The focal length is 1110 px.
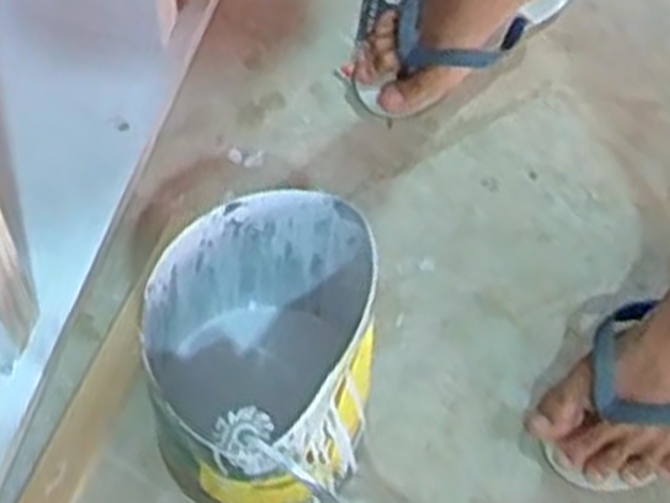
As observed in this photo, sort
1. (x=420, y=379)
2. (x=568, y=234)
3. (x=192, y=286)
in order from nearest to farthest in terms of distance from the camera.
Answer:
(x=192, y=286)
(x=420, y=379)
(x=568, y=234)

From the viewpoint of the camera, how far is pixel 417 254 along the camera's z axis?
3.324 feet

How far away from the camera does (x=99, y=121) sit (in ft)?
2.998

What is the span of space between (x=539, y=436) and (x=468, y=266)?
0.610ft

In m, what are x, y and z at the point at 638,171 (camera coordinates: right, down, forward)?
(0.299, -0.079, 1.117)

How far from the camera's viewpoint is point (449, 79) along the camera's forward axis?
1.044 meters

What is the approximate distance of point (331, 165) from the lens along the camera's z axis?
3.338 feet

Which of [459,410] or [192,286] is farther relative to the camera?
[459,410]

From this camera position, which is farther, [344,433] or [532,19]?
[532,19]

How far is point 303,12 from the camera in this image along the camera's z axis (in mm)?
1106

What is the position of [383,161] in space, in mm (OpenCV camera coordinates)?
(45, -83, 1022)

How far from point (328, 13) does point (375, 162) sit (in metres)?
0.187

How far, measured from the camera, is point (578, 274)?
0.988 metres

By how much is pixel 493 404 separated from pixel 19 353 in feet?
1.296

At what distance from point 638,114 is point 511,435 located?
1.375 feet

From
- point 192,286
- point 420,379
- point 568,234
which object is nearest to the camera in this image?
point 192,286

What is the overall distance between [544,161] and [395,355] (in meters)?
0.238

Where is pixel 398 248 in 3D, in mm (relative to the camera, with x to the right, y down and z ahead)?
(57, -3, 1003)

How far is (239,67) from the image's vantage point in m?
1.082

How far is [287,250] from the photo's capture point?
2.711ft

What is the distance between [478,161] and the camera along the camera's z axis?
3.431ft

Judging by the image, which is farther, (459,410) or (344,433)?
(459,410)

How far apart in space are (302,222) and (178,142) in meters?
0.293
